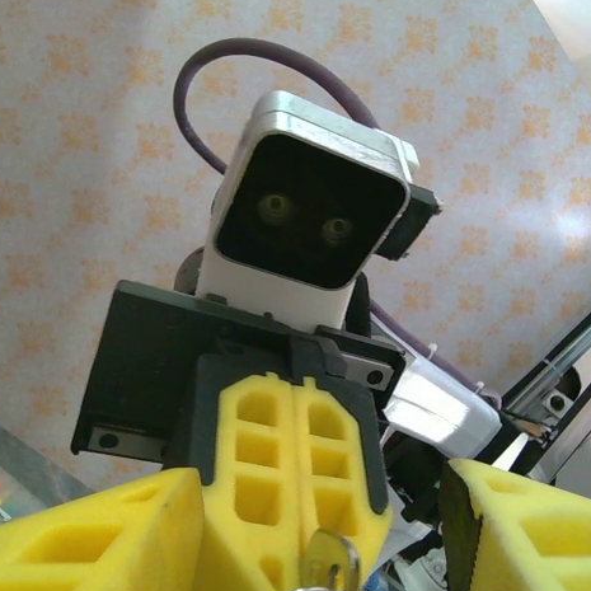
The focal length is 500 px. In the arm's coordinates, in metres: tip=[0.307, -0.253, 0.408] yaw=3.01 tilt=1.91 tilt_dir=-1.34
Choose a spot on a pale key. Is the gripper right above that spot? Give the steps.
Pale key: at (328, 558)
Spot straight below the gripper: (246, 567)
Error right in the image ~ 0.013 m
Error up in the image ~ 0.011 m
Image right, in the arm's axes = (cos(yaw), sin(yaw)) = (cos(3.01), sin(3.01)) = (-0.991, 0.131)
Image up, in the arm's axes = (-sin(yaw), cos(yaw)) = (-0.131, -0.991)
Move = error right * image right + error up * image up = 0.013 * (-0.991, 0.131) + 0.011 * (-0.131, -0.991) = (-0.014, -0.009) m
Goal = tip + move = (0.307, -0.253) + (-0.014, -0.009) = (0.293, -0.262) m
Length of the move = sqrt((-0.014)**2 + (-0.009)**2) = 0.017 m
Lined up (within 0.02 m)? 0.017 < 0.02, so yes
